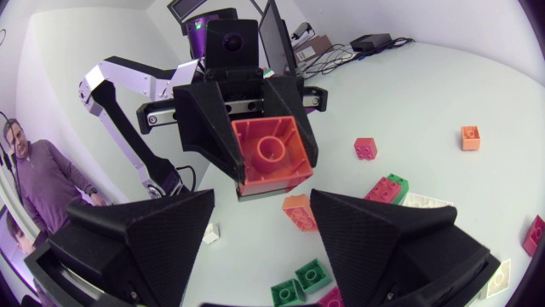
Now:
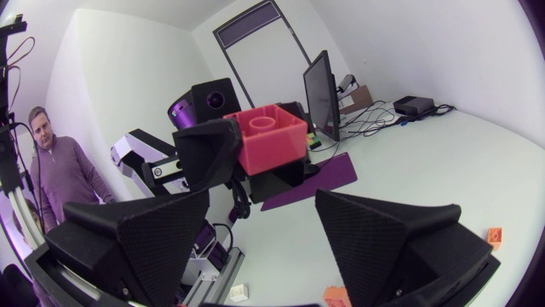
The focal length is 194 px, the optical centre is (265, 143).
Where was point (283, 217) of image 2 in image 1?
hidden
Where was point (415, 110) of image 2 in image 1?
[372, 45]
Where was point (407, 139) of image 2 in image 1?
[364, 69]
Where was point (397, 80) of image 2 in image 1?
[354, 24]
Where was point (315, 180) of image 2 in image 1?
hidden
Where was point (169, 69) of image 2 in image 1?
[128, 50]
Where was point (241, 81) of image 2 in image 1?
hidden
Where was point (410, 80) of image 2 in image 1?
[367, 21]
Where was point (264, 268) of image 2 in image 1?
[233, 205]
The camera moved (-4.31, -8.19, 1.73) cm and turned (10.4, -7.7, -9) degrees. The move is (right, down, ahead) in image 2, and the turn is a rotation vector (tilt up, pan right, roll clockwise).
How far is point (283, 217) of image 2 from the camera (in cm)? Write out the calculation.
In image 1: hidden, so can't triangulate
Depth by eye ≈ 56.1 cm
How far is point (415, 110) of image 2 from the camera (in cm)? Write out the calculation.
In image 1: (372, 45)
Lens distortion: too large to triangulate
Depth by eye ≈ 64.4 cm
